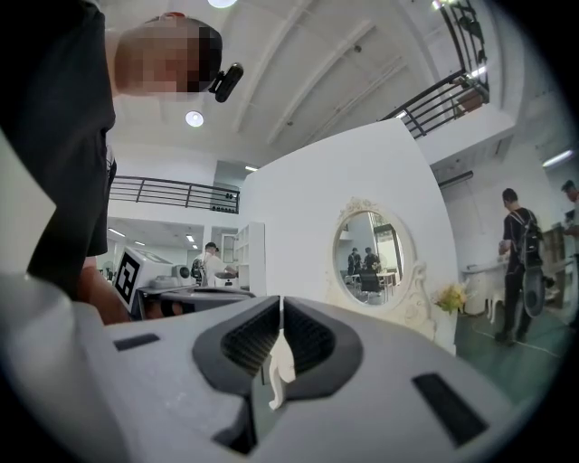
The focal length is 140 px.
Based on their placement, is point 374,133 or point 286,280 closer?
point 374,133

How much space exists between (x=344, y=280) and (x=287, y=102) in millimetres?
5040

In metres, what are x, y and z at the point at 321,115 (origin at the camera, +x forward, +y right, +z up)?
(3.722, 1.175, 3.860)

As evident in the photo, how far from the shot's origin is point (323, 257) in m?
1.085

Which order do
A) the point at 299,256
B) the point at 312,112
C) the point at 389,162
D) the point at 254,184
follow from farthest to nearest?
the point at 312,112
the point at 254,184
the point at 299,256
the point at 389,162

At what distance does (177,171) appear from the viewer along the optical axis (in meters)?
3.622

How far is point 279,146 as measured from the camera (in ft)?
16.326

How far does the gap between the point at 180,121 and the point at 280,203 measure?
4.699m

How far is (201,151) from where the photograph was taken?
4172 mm

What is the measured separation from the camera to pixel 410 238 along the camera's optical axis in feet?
1.764

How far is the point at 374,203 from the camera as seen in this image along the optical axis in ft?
2.367

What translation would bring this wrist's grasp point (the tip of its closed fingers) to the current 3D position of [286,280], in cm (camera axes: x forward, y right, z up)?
(140.4, 0.4, -52.6)

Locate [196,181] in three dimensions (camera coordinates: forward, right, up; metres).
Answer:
(3.906, -2.958, 1.616)

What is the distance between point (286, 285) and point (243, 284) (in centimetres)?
104.6

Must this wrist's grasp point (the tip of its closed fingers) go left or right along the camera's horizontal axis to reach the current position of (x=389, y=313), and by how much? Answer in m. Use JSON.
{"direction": "right", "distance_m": 0.558}

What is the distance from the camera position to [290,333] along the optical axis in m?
0.093

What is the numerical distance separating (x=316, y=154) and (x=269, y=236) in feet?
4.164

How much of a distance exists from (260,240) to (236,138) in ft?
14.716

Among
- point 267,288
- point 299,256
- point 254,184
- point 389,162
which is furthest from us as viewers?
point 254,184

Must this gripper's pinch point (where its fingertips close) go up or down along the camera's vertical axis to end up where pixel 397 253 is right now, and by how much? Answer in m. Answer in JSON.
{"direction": "down", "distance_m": 0.071}

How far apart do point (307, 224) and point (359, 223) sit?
54.5 cm

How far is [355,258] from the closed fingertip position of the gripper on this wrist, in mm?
875

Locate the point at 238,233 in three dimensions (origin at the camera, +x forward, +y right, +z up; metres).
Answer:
(2.643, -0.960, -0.070)

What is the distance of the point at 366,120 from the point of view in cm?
323.4

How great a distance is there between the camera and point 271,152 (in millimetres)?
5279

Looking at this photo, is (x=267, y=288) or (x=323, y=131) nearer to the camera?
(x=267, y=288)

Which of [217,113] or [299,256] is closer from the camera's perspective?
[299,256]
